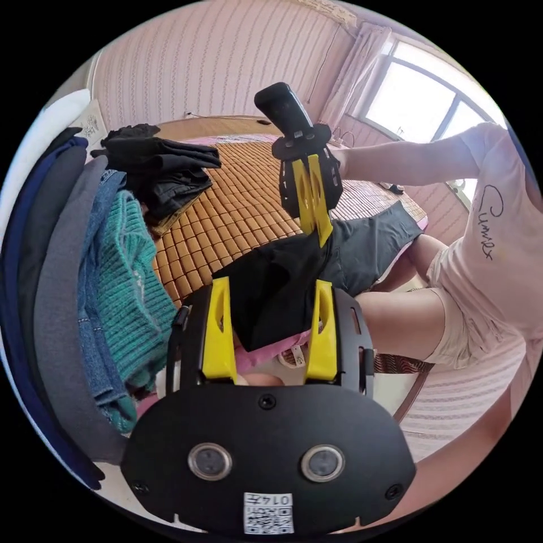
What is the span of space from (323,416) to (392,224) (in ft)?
2.64

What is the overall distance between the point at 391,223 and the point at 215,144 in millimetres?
981

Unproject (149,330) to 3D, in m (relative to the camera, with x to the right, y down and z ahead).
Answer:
(-0.120, 0.052, 0.121)

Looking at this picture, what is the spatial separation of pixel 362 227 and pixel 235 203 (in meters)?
0.44

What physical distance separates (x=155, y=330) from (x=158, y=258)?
9.50 inches

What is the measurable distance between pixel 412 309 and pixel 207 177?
2.070 ft

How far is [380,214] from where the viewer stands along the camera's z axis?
1.977 ft

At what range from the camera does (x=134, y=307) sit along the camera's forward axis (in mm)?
116

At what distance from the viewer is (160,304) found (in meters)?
0.18

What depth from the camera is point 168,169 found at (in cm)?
23.2

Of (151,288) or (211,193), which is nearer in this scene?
(151,288)

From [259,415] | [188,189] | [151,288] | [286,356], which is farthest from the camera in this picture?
[286,356]

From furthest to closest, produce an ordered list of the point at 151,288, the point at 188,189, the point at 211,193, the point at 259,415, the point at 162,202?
1. the point at 211,193
2. the point at 188,189
3. the point at 162,202
4. the point at 151,288
5. the point at 259,415

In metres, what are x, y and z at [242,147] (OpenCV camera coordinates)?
(-0.167, -0.693, 0.677)

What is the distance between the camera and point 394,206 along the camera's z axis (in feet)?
2.32

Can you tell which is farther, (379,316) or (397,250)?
(397,250)

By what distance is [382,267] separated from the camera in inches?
17.27

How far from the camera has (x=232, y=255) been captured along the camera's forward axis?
1.117 ft

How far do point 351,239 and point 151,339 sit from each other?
51.8 cm

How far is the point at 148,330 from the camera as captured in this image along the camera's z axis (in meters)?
0.12

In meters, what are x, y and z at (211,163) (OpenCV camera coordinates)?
(-0.191, -0.348, 0.393)

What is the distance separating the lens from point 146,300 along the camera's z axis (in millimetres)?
170

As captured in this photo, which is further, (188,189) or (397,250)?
(397,250)
